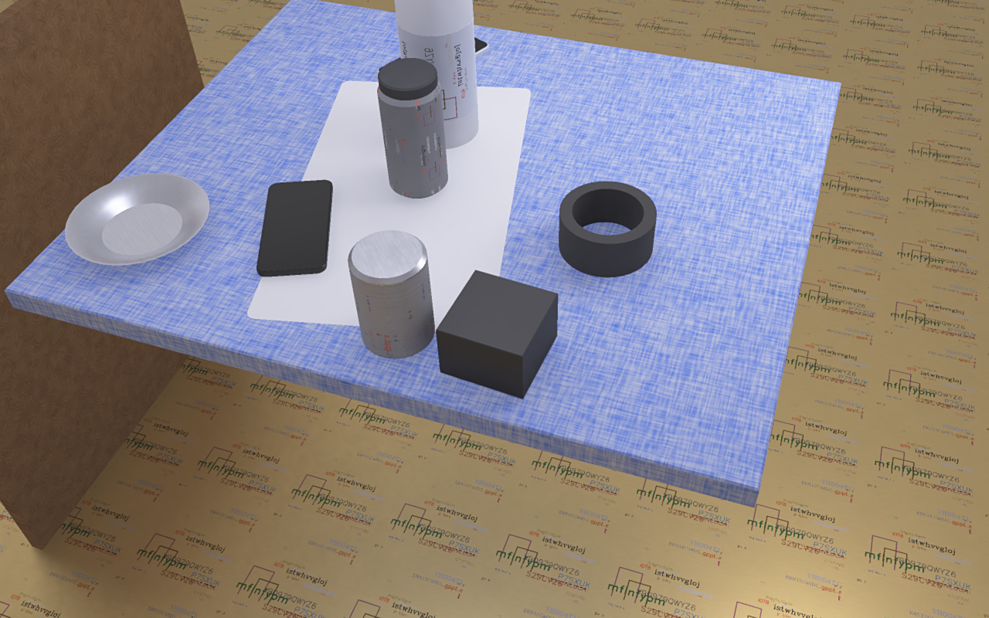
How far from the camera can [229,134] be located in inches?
48.87

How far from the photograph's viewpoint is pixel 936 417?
169.4cm

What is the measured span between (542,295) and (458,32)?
0.351 metres

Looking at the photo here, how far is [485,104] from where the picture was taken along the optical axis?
1.270m

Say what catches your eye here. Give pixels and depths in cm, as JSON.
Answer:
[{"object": "phone", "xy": [296, 229], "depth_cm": 109.7}, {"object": "can", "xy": [392, 293], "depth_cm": 90.0}]

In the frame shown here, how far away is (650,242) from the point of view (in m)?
1.037

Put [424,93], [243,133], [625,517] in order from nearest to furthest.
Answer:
1. [424,93]
2. [243,133]
3. [625,517]

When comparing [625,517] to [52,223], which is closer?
[52,223]

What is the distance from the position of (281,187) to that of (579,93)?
1.338ft

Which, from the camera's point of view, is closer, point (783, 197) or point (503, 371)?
point (503, 371)

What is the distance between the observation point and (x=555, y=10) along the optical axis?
8.858 ft

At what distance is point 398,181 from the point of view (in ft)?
3.688

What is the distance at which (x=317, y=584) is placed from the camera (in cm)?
150.8

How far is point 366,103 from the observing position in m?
1.280

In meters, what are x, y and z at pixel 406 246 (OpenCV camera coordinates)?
(-0.082, -0.058, 0.919)

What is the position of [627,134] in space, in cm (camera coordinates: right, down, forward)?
(16.4, -21.7, 121.7)

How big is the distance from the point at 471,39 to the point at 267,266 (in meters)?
0.351

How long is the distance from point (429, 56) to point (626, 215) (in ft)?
0.942
